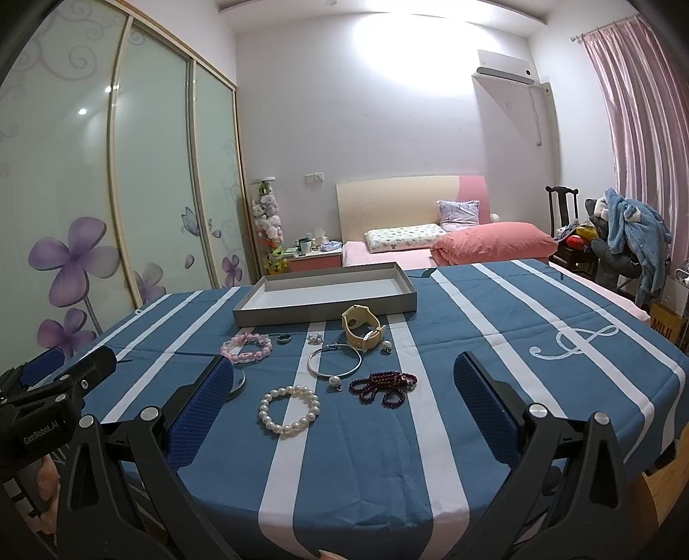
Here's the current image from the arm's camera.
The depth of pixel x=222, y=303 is 58.9 centimetres.
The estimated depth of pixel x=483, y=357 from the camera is 29.3 centimetres.
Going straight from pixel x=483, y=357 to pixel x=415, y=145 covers 242.1 centimetres.
